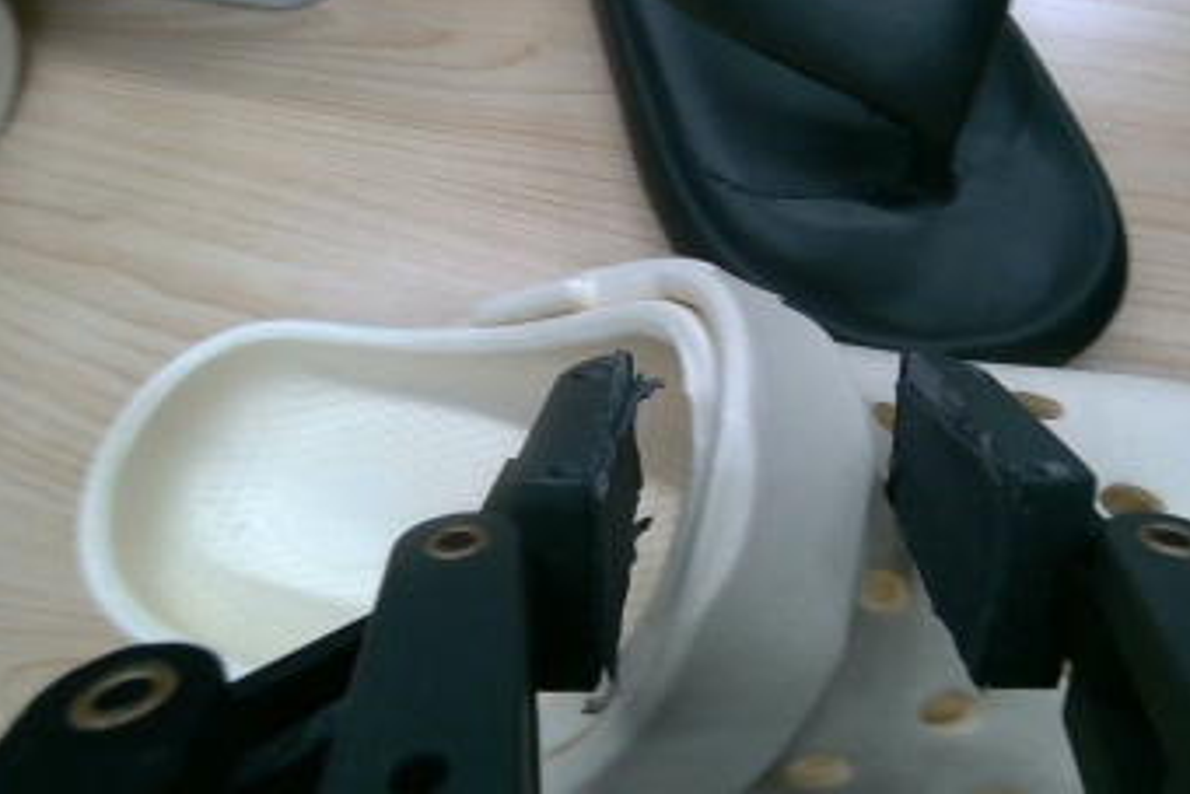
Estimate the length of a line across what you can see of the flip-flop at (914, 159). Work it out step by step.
True span ≈ 12.0 cm
Edge pixels: (638, 159), (1093, 159)
Apparent span = 1093 − 638 = 455 px
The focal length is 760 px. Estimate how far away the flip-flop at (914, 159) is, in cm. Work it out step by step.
Distance from the camera = focal length × true span ÷ apparent span = 760 × 12.0 ÷ 455 = 20.0 cm
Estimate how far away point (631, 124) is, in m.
0.220
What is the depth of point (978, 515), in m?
0.078
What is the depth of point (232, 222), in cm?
24.1
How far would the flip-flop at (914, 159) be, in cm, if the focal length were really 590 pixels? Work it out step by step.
Distance from the camera = focal length × true span ÷ apparent span = 590 × 12.0 ÷ 455 = 15.6 cm
